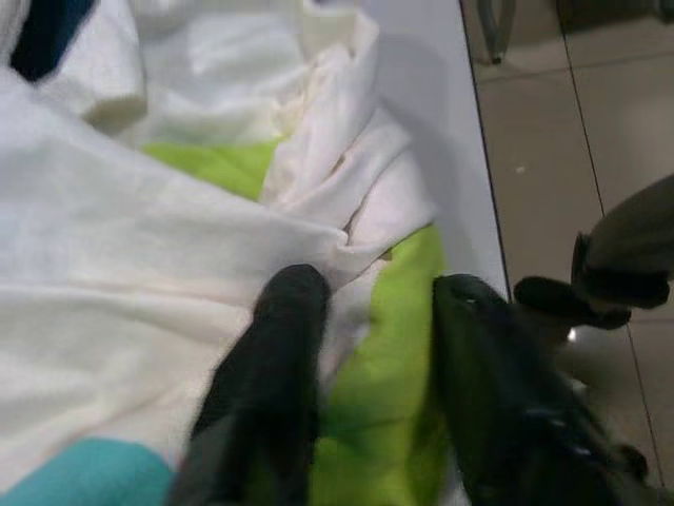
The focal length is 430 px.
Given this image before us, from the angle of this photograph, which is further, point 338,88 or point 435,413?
point 338,88

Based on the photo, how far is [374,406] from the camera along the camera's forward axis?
86 mm

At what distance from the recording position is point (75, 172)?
105mm

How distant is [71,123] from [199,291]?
2.17 inches

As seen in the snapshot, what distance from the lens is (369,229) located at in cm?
10.6

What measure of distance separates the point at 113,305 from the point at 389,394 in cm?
6.6

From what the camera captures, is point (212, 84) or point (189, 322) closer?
point (189, 322)

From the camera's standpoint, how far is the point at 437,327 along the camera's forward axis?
9.2 cm

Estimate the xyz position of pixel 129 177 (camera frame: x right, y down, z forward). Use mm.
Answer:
(-51, -19, 104)

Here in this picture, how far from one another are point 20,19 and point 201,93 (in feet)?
0.259

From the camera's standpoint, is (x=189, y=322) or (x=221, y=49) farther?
(x=221, y=49)

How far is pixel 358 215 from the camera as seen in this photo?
10.8 centimetres

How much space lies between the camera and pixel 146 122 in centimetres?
13.5

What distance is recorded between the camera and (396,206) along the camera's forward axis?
0.108 metres

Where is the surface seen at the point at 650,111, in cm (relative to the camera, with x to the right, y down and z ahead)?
(61.7, -29.0, 84.3)

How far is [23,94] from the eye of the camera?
0.355ft

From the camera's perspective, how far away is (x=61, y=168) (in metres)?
0.105

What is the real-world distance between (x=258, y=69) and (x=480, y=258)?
94mm

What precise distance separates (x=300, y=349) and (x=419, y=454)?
0.036 metres

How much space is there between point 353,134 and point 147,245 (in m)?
0.060

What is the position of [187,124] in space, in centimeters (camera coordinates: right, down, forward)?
(-4.8, -4.2, 13.4)
